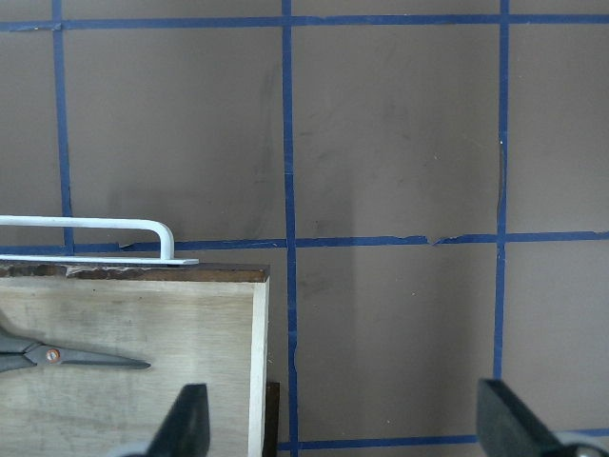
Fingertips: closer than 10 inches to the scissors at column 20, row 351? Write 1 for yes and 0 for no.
0
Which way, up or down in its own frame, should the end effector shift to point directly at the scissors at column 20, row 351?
down
